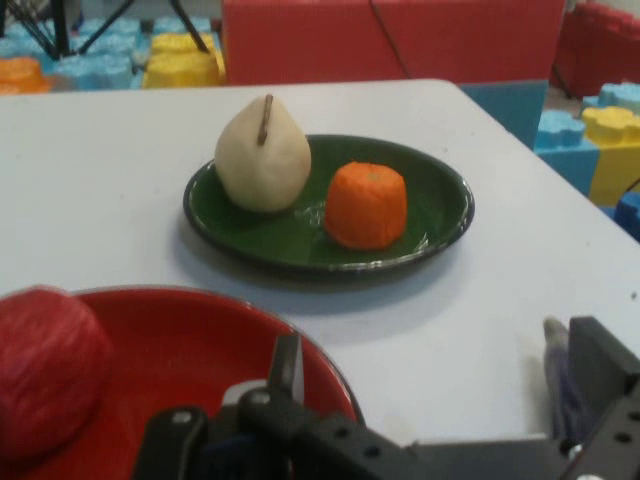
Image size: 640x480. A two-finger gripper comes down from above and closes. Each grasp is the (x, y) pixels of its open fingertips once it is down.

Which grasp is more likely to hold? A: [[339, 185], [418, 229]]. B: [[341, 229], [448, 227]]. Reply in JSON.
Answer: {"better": "A", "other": "slips"}

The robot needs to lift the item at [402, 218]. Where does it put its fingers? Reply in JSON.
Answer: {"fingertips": [[311, 209], [421, 212]]}

